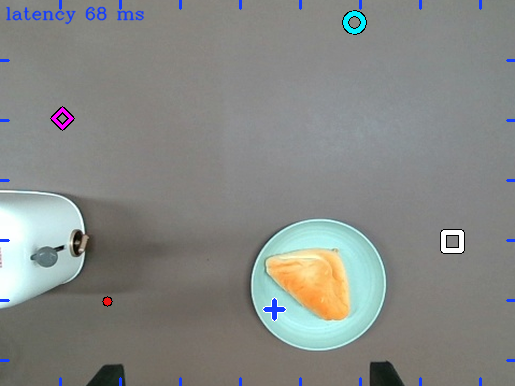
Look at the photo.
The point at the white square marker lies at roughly 61cm from the camera.
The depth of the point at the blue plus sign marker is 61cm.
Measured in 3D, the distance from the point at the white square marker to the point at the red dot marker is 53cm.
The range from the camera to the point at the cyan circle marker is 61cm.
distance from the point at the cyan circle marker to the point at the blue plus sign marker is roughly 44cm
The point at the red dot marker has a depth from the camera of 63cm.
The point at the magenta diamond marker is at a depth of 63cm.
